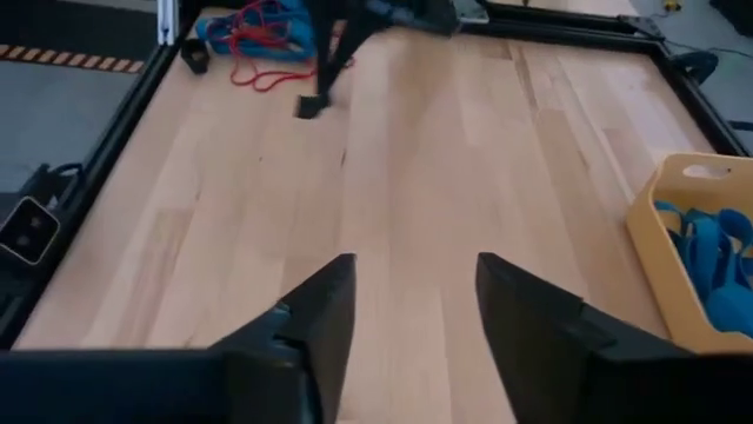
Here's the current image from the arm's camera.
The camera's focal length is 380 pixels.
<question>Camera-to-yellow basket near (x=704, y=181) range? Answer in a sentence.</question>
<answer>Along the camera's viewing axis, the yellow basket is 0.385 m out.</answer>
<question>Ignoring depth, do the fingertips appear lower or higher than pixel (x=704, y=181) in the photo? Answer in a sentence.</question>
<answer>In the photo, the fingertips appear lower than pixel (x=704, y=181).</answer>
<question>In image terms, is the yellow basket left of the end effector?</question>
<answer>no</answer>
